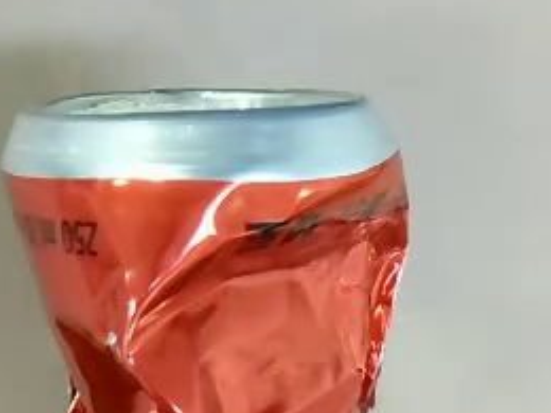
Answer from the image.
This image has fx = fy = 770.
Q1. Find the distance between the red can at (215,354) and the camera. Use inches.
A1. The camera is 3.7 in from the red can at (215,354).

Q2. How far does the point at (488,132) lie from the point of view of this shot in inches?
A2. Estimated at 8.5 in.

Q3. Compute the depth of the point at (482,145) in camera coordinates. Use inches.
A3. 8.5 in, roughly.

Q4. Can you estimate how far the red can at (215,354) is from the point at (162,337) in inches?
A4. Roughly 0.3 in in a straight line.

